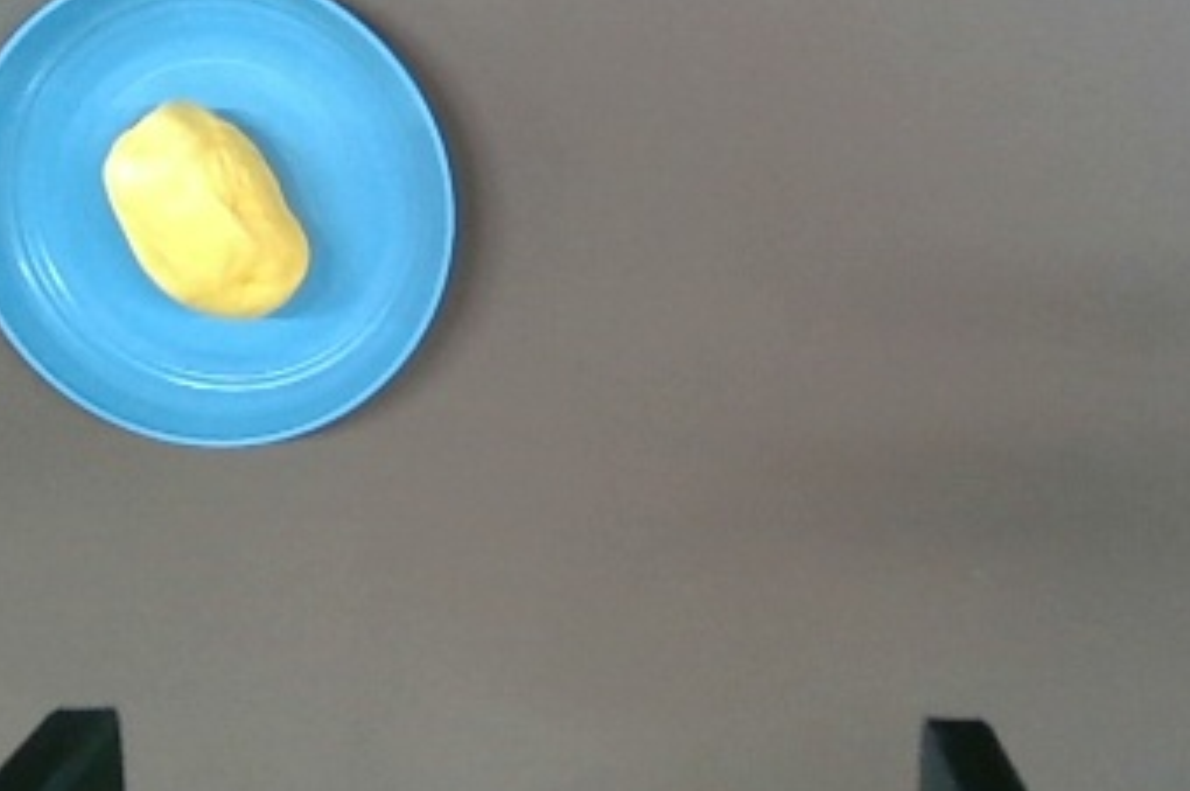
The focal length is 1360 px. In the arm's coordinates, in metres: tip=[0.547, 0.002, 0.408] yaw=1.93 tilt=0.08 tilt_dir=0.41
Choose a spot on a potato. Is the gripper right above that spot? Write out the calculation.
Potato: at (208, 211)
Spot straight below the gripper: (584, 207)
Offset right in the image ≈ -0.142 m
Offset up in the image ≈ 0.008 m
Image right, in the arm's axes = (cos(yaw), sin(yaw)) = (cos(1.93), sin(1.93)) = (-0.352, 0.936)
Image up, in the arm's axes = (-sin(yaw), cos(yaw)) = (-0.936, -0.352)
Move = offset right × image right + offset up × image up = -0.142 × (-0.352, 0.936) + 0.008 × (-0.936, -0.352) = (0.042, -0.136) m
Target = tip + move = (0.547, 0.002) + (0.042, -0.136) = (0.589, -0.134) m
Length of the move = √(0.042² + (-0.136)²) = 0.142 m
Lined up (within 0.02 m)? 0.142 ≥ 0.02, so no
